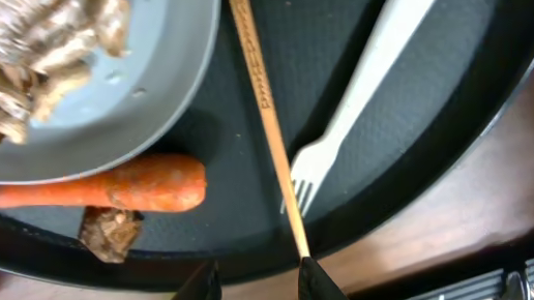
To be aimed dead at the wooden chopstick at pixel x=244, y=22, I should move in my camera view up.
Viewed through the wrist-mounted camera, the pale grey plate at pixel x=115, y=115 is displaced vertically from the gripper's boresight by 1.7 cm up.
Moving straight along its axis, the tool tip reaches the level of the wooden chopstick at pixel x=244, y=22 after 8.7 cm.
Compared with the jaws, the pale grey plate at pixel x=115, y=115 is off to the left.
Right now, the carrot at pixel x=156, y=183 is 9.4 cm from the gripper tips.
